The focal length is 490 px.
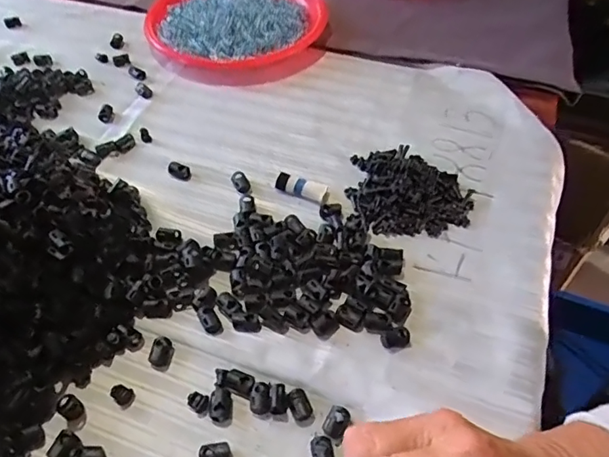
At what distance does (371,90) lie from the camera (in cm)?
55.1

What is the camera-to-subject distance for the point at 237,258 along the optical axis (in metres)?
0.41

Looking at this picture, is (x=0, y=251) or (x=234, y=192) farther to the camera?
(x=234, y=192)

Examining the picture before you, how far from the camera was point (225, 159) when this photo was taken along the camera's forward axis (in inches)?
19.43

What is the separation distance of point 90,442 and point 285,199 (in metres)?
0.25

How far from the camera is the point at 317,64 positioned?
0.59 metres

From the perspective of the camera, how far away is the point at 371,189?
448mm

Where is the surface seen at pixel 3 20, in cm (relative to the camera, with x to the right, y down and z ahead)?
(-39.7, -27.4, 64.8)

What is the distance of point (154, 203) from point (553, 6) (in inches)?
20.24

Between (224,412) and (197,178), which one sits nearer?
(224,412)

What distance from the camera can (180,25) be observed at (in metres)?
0.61

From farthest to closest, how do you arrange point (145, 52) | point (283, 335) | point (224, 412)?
point (145, 52)
point (283, 335)
point (224, 412)

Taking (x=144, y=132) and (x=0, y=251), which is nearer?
(x=0, y=251)

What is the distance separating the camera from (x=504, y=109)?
50.2 centimetres

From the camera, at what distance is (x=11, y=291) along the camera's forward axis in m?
0.34

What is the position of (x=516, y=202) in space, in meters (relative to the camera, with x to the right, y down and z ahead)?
(0.186, -0.023, 0.439)

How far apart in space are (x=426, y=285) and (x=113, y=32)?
0.51 metres

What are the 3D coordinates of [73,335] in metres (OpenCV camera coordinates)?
(-0.164, 0.076, 0.345)

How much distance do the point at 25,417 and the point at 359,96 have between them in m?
0.43

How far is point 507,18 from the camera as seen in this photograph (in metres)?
0.61

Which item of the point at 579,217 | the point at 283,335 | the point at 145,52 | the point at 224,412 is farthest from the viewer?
the point at 579,217

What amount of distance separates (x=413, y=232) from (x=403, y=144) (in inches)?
4.21

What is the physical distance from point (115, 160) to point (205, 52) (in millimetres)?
183
